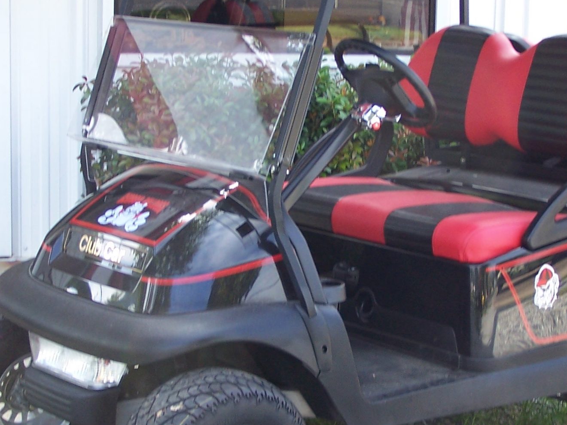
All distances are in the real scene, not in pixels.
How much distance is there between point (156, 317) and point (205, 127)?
0.67 meters

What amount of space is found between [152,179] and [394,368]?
3.04 feet

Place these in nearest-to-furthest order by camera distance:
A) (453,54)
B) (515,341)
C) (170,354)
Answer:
(170,354), (515,341), (453,54)

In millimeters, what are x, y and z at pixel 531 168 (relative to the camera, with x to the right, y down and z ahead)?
(902, -162, 4437)

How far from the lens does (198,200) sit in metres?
3.44

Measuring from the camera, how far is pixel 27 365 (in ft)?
12.6

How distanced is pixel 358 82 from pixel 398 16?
326 cm

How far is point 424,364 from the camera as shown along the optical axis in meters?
3.77

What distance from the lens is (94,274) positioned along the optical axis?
342 centimetres

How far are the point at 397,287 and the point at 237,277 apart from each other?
0.76 m

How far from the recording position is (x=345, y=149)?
6212 millimetres

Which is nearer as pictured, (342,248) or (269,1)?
(342,248)

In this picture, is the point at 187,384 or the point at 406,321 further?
the point at 406,321

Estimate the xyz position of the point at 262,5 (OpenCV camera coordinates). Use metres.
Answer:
(-0.08, -0.82, 4.88)

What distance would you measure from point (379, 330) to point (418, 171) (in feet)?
3.11

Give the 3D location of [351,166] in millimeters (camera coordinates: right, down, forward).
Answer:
(338, -229, 6143)

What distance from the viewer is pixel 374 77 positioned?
3677 millimetres

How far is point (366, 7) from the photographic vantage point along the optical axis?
21.8ft

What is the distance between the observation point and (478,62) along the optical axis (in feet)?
14.7

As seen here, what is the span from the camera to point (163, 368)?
11.5ft

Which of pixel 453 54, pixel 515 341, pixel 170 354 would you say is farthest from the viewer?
pixel 453 54

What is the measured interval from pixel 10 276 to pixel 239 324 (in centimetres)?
83

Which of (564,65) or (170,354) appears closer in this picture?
(170,354)
